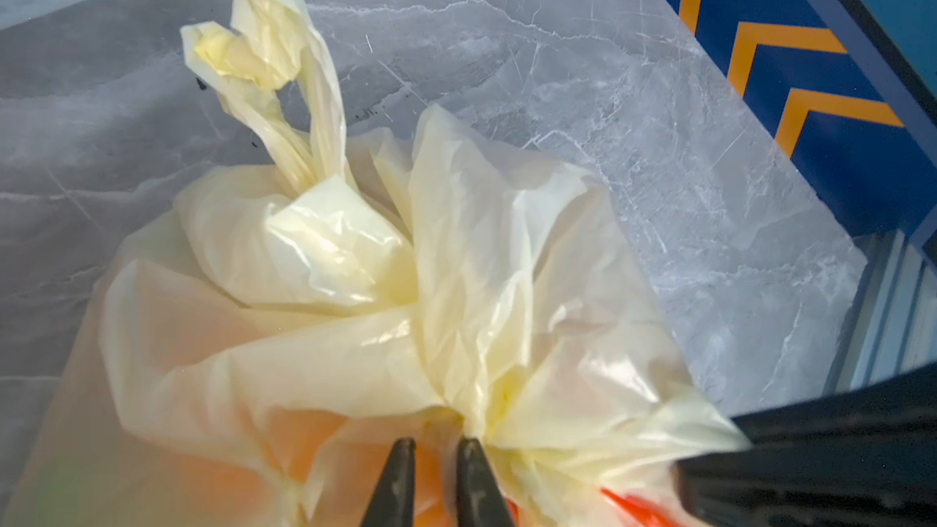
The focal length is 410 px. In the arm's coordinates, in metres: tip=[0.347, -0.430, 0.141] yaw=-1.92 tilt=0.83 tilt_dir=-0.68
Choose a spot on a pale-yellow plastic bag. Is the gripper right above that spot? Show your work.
Pale-yellow plastic bag: at (371, 291)
Where the gripper would land: (433, 464)
Offset right in the picture ≈ -0.016 m
Offset up in the picture ≈ 0.037 m
Picture right, in the arm's axes = (cos(yaw), sin(yaw)) = (cos(-1.92), sin(-1.92)) = (-0.342, -0.940)
Picture up, in the arm's axes = (-sin(yaw), cos(yaw)) = (0.940, -0.342)
Move = offset right · picture right + offset up · picture up = -0.016 · (-0.342, -0.940) + 0.037 · (0.940, -0.342) = (0.040, 0.002) m
Target = tip + move = (0.347, -0.430) + (0.040, 0.002) = (0.387, -0.428) m
Distance to move = √(0.040² + 0.002²) = 0.040 m
Lined up (within 0.02 m)? 0.040 ≥ 0.02, so no
